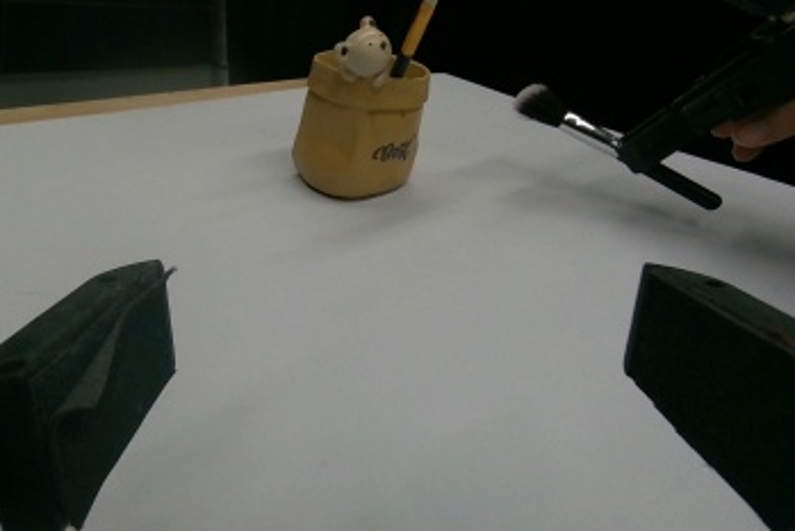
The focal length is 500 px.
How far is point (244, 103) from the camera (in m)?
0.466
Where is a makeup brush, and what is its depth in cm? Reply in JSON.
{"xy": [541, 103], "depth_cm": 34.4}
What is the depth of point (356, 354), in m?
0.207
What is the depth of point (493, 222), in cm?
32.3
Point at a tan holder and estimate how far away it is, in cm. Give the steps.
Position in the image: (356, 142)
Endpoints: (346, 196), (368, 78)
Size in the image = √((368 - 346)² + (196 - 78)²) = 120 px
True size ≈ 7.2 cm
Depth = focal length × true size / size in the image = 500 × 7.2 / 120 = 30.0 cm
